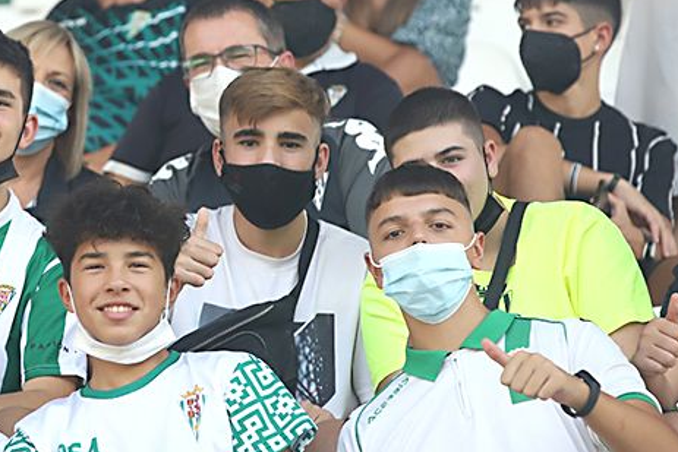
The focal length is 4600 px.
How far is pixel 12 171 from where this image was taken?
26.7 feet

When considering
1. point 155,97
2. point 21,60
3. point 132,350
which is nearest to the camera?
point 132,350

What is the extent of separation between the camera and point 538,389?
6.21 metres

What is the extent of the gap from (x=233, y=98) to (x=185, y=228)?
74 cm

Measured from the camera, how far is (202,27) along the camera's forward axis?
9374 mm

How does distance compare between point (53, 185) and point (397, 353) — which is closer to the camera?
point (397, 353)

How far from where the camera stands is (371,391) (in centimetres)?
773

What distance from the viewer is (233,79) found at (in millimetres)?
8902

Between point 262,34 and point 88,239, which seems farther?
point 262,34

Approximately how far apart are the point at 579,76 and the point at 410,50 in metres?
1.51

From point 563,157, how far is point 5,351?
161cm

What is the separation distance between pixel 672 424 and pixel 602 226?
0.71 metres

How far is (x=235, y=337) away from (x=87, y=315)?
57 centimetres

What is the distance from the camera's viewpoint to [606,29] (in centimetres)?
966

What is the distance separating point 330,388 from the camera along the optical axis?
25.5 feet

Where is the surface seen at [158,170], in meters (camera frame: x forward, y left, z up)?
(9.59, 0.38, 0.12)

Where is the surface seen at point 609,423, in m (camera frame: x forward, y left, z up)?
(6.34, -0.37, -0.27)

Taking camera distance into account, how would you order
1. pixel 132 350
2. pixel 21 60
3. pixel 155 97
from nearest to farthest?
pixel 132 350 < pixel 21 60 < pixel 155 97

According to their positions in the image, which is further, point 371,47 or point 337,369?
point 371,47

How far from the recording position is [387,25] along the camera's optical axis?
11474 millimetres

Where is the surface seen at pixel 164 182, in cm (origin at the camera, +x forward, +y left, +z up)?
(870, 33, 8)

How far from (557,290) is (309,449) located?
0.50m

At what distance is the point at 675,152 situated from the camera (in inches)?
374
